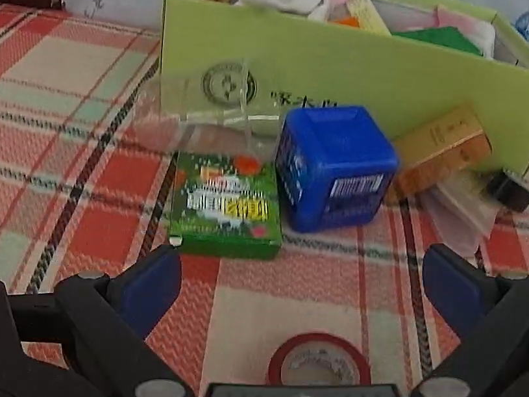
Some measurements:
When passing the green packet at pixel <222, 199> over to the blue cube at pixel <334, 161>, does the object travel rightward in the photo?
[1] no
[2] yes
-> 2
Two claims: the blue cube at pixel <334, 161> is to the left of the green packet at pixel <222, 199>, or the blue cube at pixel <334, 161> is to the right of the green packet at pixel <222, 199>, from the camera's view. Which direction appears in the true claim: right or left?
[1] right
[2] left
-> 1
